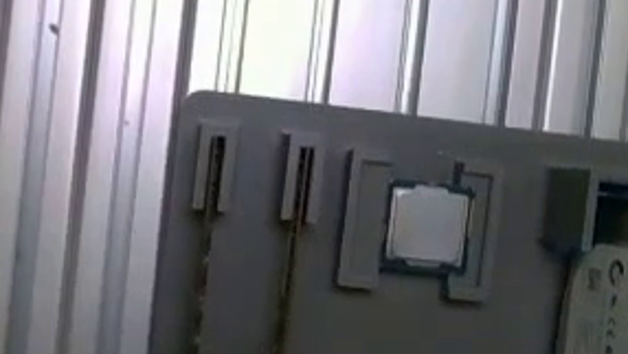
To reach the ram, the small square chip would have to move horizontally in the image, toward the left.
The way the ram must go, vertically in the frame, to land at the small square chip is up.
